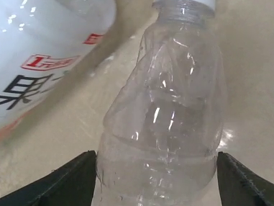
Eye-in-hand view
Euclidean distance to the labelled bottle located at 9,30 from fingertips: 0.088m
